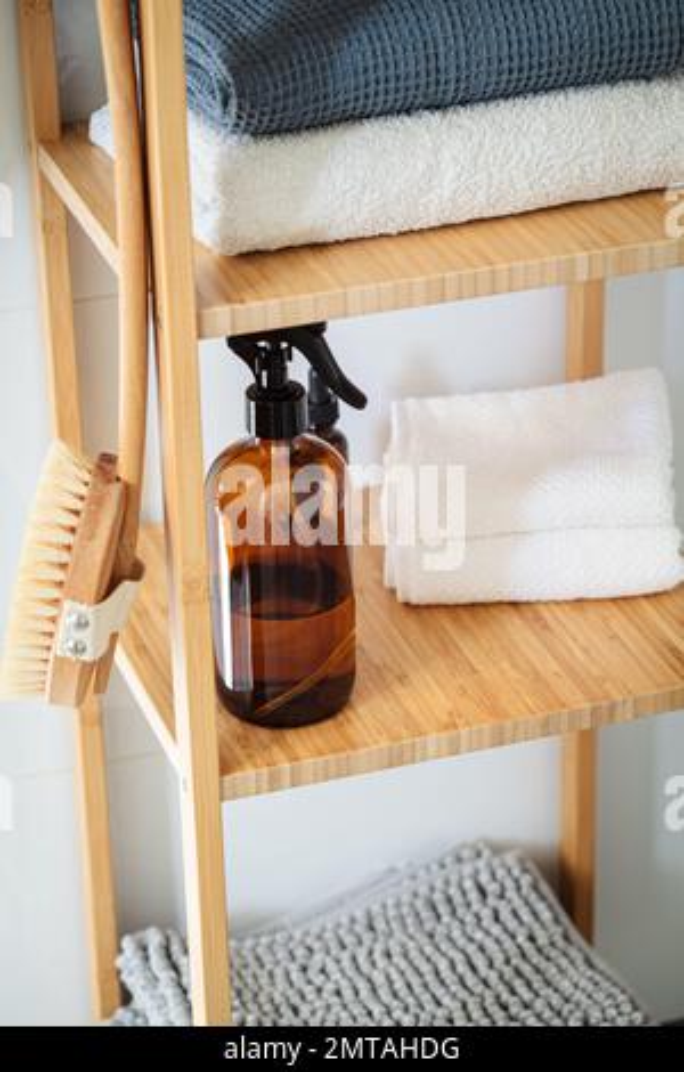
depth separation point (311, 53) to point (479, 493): 1 ft
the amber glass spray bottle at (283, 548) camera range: 5 ft
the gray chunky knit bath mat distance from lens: 6 ft
